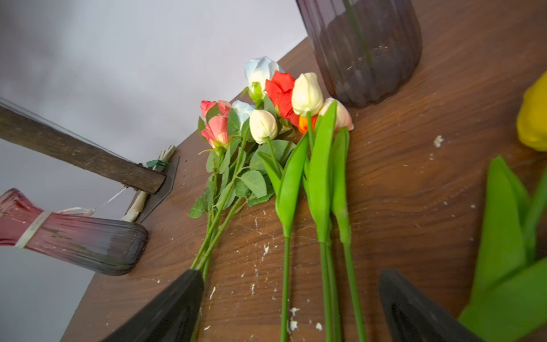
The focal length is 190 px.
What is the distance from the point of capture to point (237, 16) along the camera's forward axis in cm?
42.6

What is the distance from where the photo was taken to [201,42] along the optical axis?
0.467 m

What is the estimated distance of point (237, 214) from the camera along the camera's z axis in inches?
11.19

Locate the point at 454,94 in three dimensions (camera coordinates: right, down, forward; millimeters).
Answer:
(151, -63, 168)

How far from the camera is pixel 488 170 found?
13.0cm

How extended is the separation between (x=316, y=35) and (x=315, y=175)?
12.7 centimetres

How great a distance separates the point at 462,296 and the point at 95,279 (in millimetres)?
845

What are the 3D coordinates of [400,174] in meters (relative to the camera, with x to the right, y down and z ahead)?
(0.102, 0.002, 0.165)

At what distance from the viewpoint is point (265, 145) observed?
0.880ft

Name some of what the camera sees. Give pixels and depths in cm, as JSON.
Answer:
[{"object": "tulip stems", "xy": [325, 281], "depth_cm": 14.7}]

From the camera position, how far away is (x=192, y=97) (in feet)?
1.889

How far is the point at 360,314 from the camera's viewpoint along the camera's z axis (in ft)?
0.412

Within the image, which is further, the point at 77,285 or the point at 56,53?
the point at 77,285

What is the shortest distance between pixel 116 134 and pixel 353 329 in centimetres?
88.7

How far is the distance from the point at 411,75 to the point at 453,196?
13.2cm

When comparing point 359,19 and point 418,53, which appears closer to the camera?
point 359,19

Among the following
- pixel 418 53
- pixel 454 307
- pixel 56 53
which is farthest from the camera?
pixel 56 53

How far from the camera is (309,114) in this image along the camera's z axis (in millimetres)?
210
